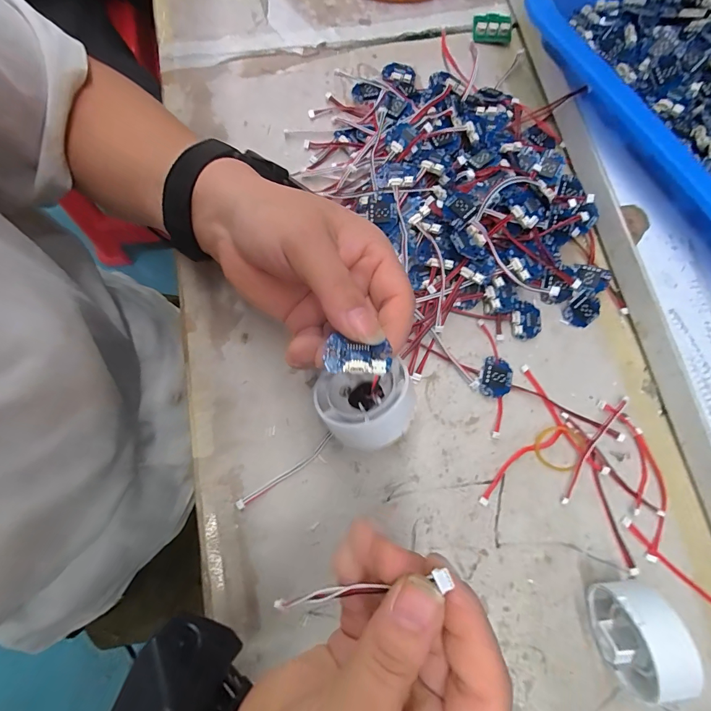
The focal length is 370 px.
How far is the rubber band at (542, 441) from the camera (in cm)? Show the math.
Endpoints: (555, 426), (555, 471)
Actual size ≈ 3.1 cm
Size in pixels = 471 − 426 = 45 px
Depth = focal length × actual size / size in pixels = 370 × 3.1 / 45 = 25.5 cm
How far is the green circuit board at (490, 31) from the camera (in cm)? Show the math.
Endpoints: (472, 29), (512, 29)
Actual size ≈ 3.7 cm
Size in pixels = 512 − 472 = 40 px
Depth = focal length × actual size / size in pixels = 370 × 3.7 / 40 = 34.2 cm
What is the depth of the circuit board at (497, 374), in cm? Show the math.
Endpoints: (495, 356), (495, 398)
Actual size ≈ 3.0 cm
Size in pixels = 398 − 356 = 42 px
Depth = focal length × actual size / size in pixels = 370 × 3.0 / 42 = 26.4 cm
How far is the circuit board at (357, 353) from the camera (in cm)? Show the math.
Endpoints: (323, 351), (392, 362)
Actual size ≈ 3.0 cm
Size in pixels = √((392 − 323)² + (362 − 351)²) = 70 px
Depth = focal length × actual size / size in pixels = 370 × 3.0 / 70 = 15.9 cm
